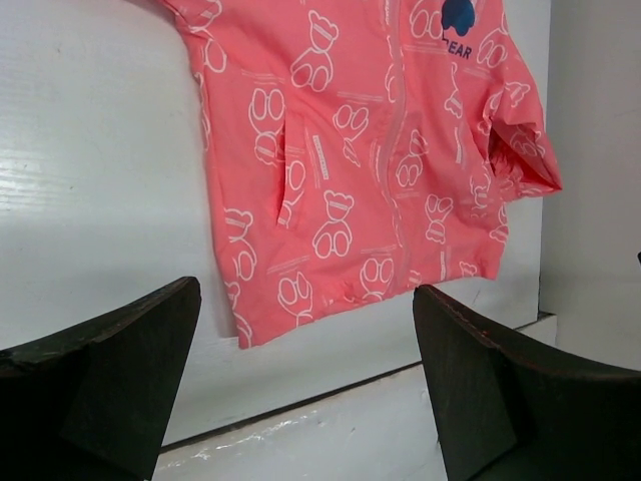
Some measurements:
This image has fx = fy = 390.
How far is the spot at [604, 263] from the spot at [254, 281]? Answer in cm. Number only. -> 70.2
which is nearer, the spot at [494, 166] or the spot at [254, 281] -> spot at [254, 281]
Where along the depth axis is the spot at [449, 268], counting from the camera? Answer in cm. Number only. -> 52.9
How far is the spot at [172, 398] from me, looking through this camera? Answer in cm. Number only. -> 12.8
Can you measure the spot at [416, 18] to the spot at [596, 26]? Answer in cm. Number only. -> 55.5
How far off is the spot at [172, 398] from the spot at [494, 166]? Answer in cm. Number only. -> 55.7
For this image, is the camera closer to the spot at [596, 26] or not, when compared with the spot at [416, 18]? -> no
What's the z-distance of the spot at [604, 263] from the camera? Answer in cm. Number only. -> 72.6
